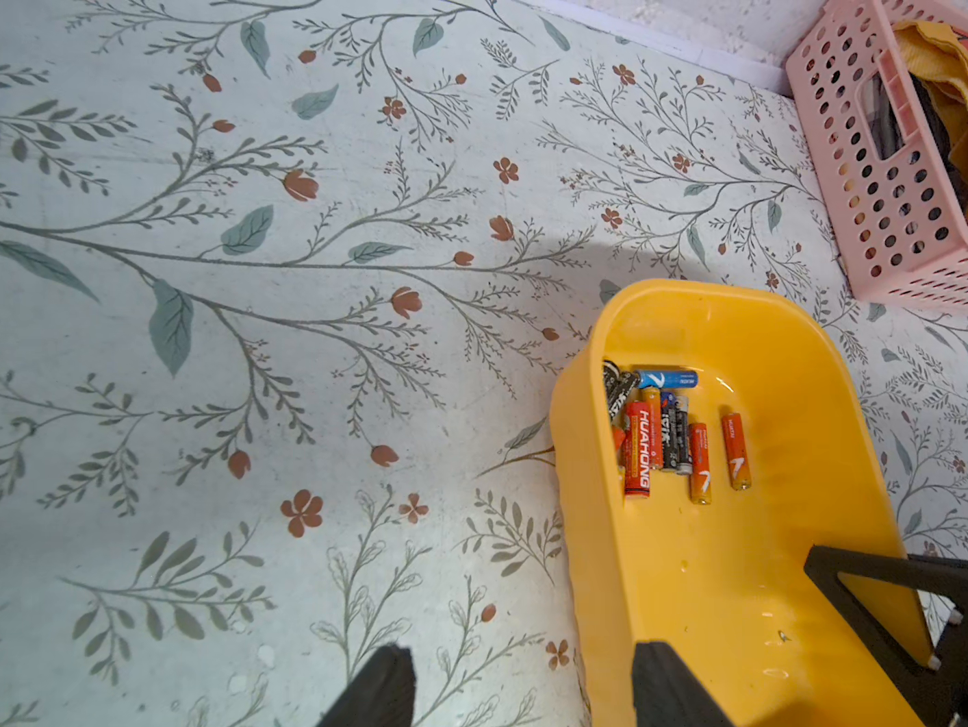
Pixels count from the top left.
**Question:** how far forward must the claw go to be level with the orange battery near <733, 429>
Measure in centimeters. No need to be exact. Answer in JSON.
**Answer:** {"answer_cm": 17}

**Question:** how far forward must the claw go to be level with the blue battery near <651, 378>
Measure in centimeters. No need to be exact. Answer in JSON.
**Answer:** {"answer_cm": 17}

**Question:** Tell me whether the blue battery near <651, 378> is left or right of the end effector. Answer in JSON.
**Answer:** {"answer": "right"}

